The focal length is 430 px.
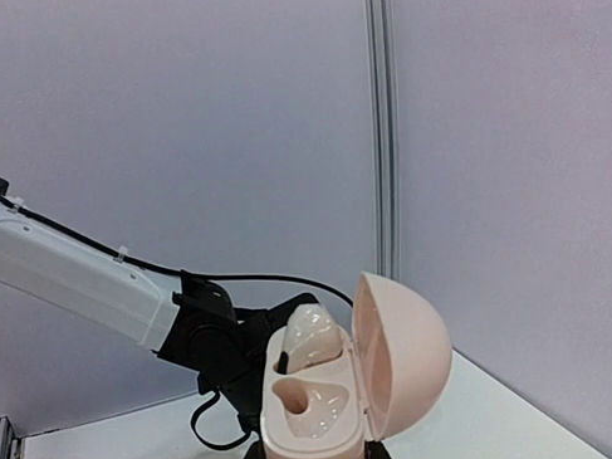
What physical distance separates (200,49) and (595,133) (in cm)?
51.0

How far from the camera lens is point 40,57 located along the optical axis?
45.9cm

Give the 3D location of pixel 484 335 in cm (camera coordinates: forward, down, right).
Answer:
(60.1, 16.0, 27.1)

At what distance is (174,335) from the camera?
0.326 m

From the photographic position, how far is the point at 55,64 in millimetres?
471

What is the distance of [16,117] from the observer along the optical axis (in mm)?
467

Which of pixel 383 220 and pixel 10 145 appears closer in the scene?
pixel 10 145

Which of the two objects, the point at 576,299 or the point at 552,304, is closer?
the point at 576,299

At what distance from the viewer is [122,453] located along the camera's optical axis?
0.497 meters

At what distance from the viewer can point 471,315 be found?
2.037 ft

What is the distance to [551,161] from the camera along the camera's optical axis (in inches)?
17.47

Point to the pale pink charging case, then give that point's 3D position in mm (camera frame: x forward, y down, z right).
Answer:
(328, 448), at (68, 38, 4)

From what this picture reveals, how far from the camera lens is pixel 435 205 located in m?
0.652

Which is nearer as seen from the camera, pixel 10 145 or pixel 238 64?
pixel 10 145

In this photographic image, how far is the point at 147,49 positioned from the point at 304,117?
0.259m

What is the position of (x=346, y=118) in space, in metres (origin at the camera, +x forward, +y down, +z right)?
(0.683, -0.181, 0.065)

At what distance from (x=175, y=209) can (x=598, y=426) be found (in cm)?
65.6

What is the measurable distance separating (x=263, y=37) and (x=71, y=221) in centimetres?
38.1
